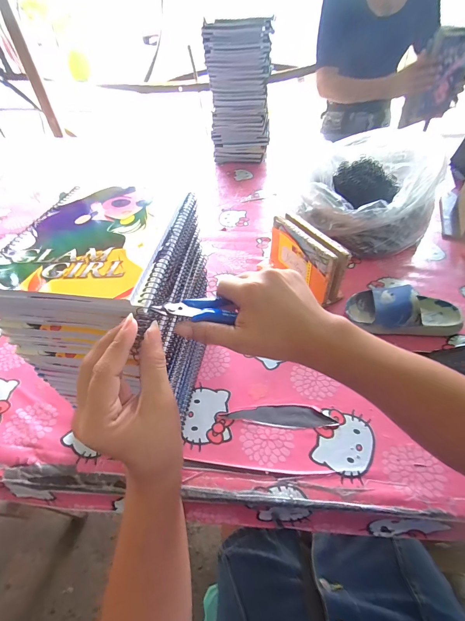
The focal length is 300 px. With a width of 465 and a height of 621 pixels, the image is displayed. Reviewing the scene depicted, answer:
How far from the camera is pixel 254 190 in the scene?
2.871ft

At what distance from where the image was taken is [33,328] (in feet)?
0.94

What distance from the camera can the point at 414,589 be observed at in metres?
0.37

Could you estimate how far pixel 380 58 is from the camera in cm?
115.0

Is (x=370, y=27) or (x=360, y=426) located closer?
(x=360, y=426)

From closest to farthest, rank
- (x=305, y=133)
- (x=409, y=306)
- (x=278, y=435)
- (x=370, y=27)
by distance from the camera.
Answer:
(x=278, y=435) < (x=409, y=306) < (x=370, y=27) < (x=305, y=133)

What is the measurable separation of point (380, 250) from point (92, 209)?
53.3cm

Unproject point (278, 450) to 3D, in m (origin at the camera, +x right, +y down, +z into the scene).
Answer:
(0.057, 0.174, 0.374)

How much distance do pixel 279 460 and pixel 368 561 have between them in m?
0.20

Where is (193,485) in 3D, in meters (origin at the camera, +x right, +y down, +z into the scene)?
(-0.045, 0.202, 0.348)

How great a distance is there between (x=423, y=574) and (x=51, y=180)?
128.5cm

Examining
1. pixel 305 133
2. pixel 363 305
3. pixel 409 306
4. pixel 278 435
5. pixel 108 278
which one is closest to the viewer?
pixel 108 278

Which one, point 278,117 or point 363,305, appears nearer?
point 363,305

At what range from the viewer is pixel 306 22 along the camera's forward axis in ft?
4.82

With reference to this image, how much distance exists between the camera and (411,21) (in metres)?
1.08

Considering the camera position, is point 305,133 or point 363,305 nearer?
point 363,305

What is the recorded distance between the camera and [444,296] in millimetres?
556

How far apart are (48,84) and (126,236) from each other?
152.8 cm

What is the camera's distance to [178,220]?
324 millimetres

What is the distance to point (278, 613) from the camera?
1.180 ft

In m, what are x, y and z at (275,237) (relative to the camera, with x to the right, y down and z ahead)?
(0.081, -0.138, 0.572)

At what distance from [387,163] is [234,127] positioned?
1.594ft

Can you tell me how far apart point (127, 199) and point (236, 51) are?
74.9 centimetres
